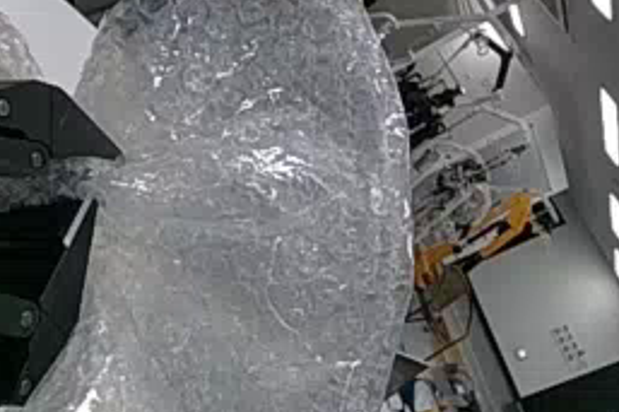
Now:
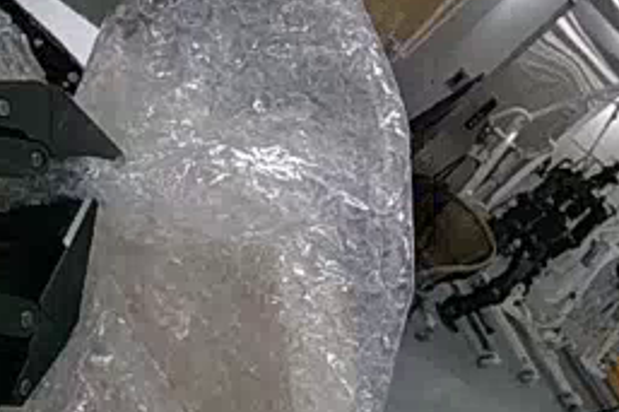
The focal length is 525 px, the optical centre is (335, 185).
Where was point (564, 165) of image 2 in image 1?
[414, 79]
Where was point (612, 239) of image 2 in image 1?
[444, 151]
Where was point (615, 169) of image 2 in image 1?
[454, 93]
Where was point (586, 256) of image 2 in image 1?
[418, 161]
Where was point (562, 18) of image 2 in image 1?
out of view
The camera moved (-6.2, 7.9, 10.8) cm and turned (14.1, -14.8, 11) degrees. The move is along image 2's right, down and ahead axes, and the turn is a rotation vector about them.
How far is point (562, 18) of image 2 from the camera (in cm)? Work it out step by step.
In image 1: out of view, so can't triangulate
Depth ≈ 461.5 cm
